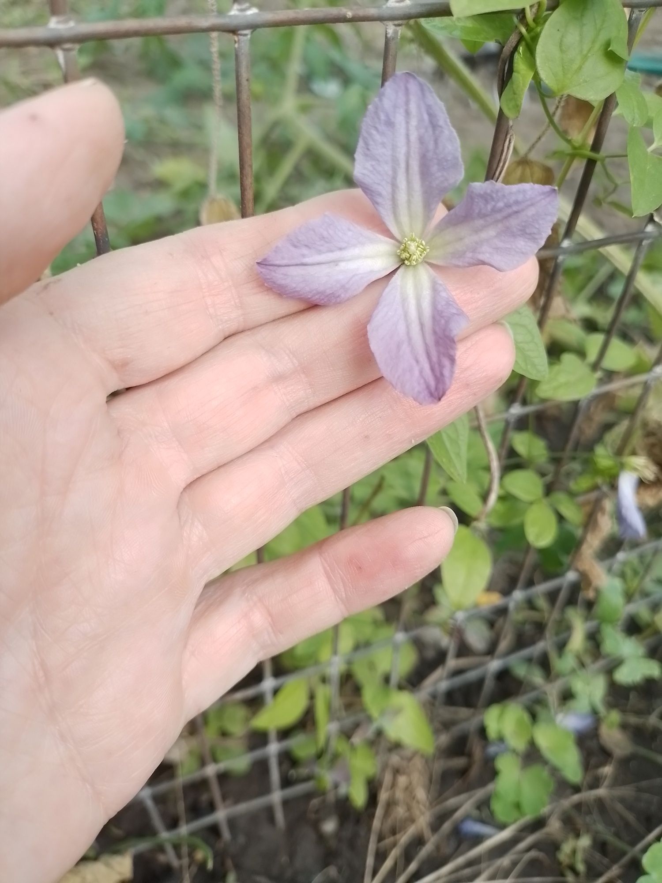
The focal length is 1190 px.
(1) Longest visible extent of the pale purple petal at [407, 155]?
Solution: 2.8 cm
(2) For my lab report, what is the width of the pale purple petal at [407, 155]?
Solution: 1.8 cm
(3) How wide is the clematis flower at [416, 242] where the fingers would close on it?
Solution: 4.9 cm
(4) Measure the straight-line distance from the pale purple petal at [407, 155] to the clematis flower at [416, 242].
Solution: 1.8 cm
